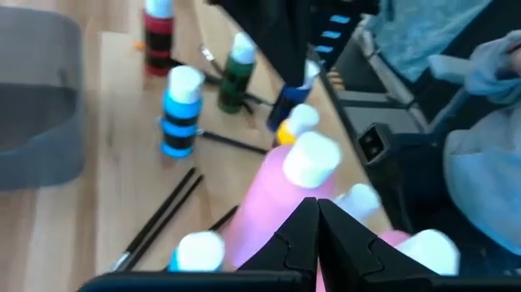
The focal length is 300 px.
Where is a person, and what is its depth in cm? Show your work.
Position in the image: (515, 137)
Opposite edges: (511, 32), (511, 250)
Size in pixels = 250 - 32 = 218 px
Actual size ≈ 49.1 cm
Depth = focal length * actual size / size in pixels = 300 * 49.1 / 218 = 67.6 cm
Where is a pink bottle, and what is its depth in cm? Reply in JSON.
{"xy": [293, 177], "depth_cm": 17.1}
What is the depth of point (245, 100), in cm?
40.4
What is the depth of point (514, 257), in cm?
73.2
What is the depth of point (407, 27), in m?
2.055
